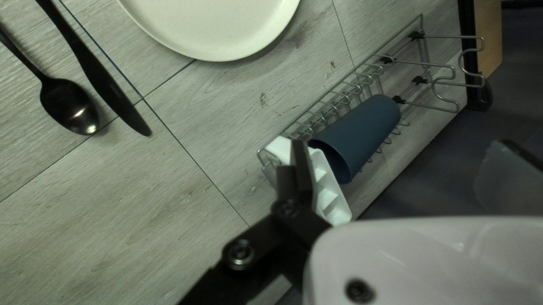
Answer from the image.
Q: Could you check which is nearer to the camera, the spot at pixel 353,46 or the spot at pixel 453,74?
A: spot at pixel 353,46
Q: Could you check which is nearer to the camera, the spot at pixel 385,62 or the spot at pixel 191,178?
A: spot at pixel 191,178
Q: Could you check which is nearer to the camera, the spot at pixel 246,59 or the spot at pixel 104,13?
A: spot at pixel 104,13
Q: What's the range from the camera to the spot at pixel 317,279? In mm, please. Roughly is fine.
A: 72
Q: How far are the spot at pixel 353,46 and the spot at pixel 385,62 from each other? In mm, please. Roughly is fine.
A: 85
